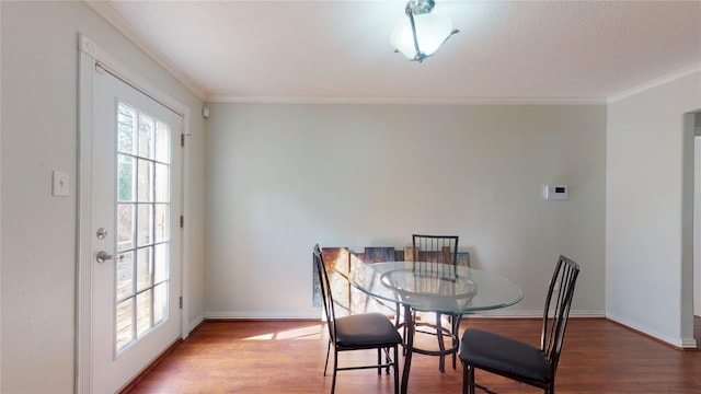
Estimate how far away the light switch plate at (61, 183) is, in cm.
135.6
